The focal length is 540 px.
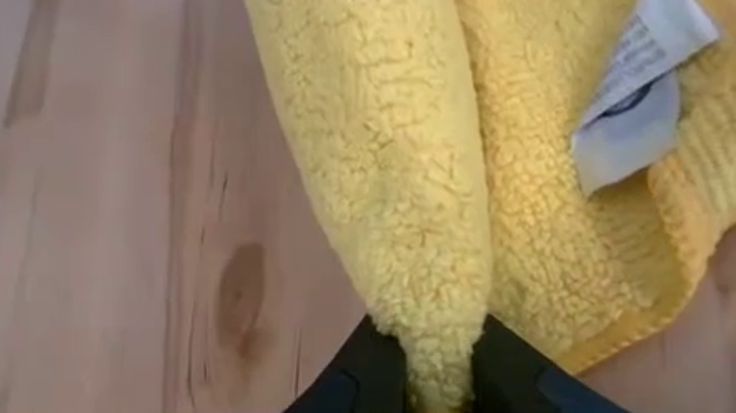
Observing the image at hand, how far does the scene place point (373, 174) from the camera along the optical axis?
9.9cm

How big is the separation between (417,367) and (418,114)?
45mm

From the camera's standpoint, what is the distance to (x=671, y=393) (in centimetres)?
8.7

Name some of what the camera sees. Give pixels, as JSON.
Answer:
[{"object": "white tag", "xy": [641, 79]}]

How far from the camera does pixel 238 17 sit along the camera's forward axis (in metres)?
0.16

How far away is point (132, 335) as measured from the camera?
15.7 centimetres

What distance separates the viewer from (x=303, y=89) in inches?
4.31

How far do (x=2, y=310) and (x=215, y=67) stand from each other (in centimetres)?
12.4

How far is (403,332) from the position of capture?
84 mm

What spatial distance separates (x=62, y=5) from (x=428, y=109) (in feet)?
0.63

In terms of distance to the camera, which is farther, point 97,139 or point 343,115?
point 97,139

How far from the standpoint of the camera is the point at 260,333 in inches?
5.21

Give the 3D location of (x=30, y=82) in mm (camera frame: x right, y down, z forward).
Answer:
(-137, -50, 222)

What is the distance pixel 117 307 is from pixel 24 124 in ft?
0.34

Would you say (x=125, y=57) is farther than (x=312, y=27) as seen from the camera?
Yes

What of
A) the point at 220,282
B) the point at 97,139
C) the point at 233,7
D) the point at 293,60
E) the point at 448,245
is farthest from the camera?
the point at 97,139

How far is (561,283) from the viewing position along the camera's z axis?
0.10 metres

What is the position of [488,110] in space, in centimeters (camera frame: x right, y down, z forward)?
(2.5, -2.0, 11.5)
